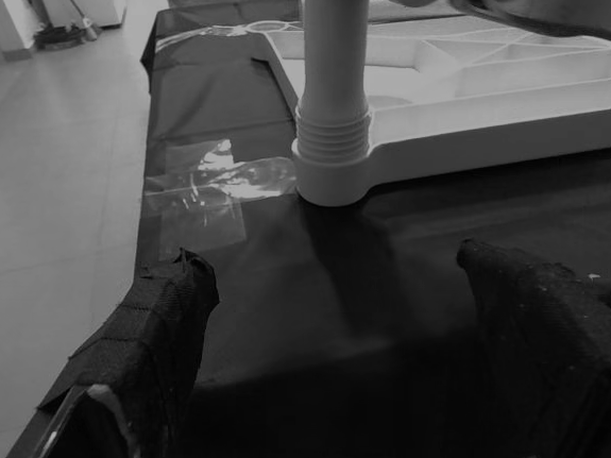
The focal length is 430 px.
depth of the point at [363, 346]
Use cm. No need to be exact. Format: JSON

{"estimate_cm": 22}

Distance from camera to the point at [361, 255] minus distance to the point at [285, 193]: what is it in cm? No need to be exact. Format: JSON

{"estimate_cm": -6}

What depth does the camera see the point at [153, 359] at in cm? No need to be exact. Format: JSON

{"estimate_cm": 7}

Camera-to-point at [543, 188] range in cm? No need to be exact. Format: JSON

{"estimate_cm": 32}

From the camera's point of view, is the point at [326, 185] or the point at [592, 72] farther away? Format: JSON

{"estimate": "point at [592, 72]"}

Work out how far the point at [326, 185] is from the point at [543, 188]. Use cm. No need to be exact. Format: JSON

{"estimate_cm": 16}

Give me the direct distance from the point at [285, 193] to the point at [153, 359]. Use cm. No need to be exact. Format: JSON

{"estimate_cm": 26}

